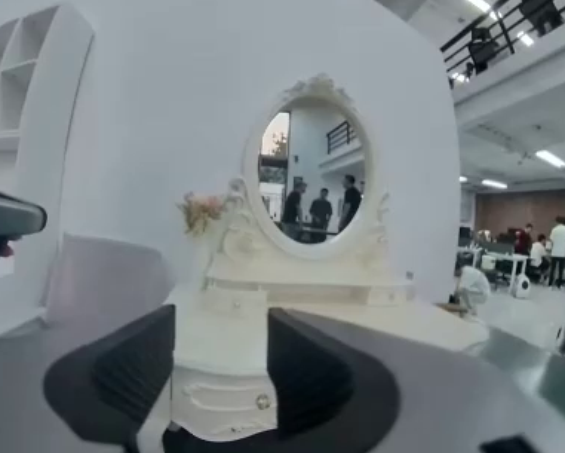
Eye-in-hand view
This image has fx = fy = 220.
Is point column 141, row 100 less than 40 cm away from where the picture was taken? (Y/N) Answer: N
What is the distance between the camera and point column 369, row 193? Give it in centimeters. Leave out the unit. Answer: 89.9
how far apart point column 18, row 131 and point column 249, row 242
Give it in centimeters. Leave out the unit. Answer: 94.7
